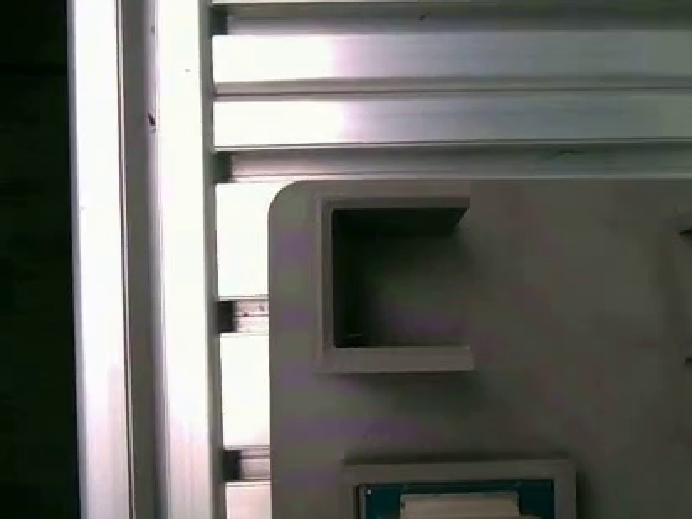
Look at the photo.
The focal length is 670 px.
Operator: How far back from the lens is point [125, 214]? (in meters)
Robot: 0.185 meters.
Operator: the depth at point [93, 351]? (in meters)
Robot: 0.182 meters.
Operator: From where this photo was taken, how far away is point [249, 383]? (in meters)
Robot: 0.179 meters.
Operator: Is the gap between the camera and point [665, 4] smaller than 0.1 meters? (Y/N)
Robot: N.
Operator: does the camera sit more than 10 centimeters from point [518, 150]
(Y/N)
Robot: Y.
